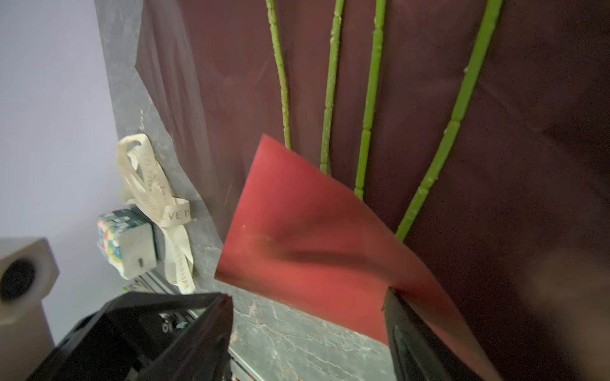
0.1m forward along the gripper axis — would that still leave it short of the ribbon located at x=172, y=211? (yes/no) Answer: Yes.
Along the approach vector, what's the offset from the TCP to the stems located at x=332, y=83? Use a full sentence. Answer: To be level with the stems located at x=332, y=83, the gripper must still advance 9.0cm.
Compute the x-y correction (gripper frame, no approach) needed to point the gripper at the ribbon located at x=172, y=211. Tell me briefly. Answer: Go 17.3cm left and 6.8cm down.
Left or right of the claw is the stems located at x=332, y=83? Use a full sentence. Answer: The side of the gripper that the stems located at x=332, y=83 is on is the right.
